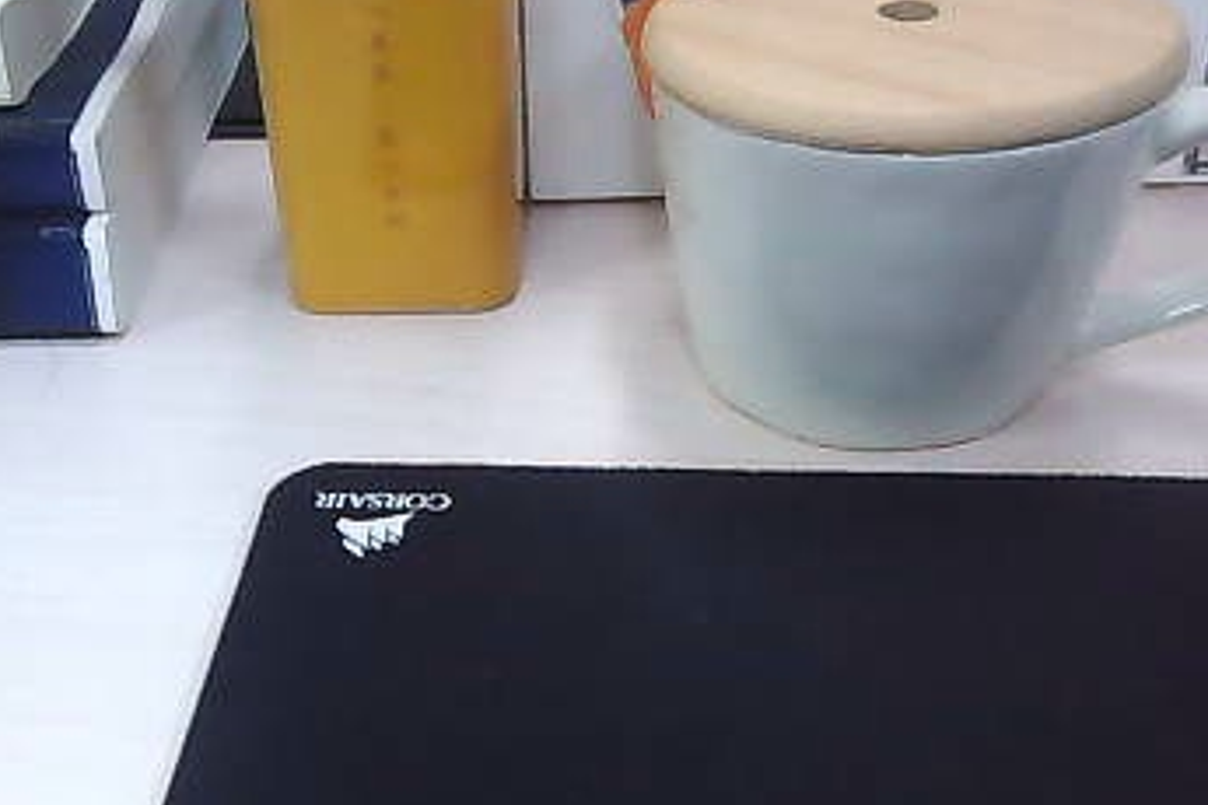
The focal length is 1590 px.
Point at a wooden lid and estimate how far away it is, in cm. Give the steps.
Location: (866, 40)
Endpoints: (646, 42), (1185, 42)
Apparent size = 1185 − 646 = 539 px
Physical size ≈ 10.0 cm
Distance = focal length × physical size / apparent size = 1590 × 10.0 / 539 = 29.5 cm
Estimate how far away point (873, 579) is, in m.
0.30
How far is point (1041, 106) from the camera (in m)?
0.29
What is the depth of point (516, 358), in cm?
39.1
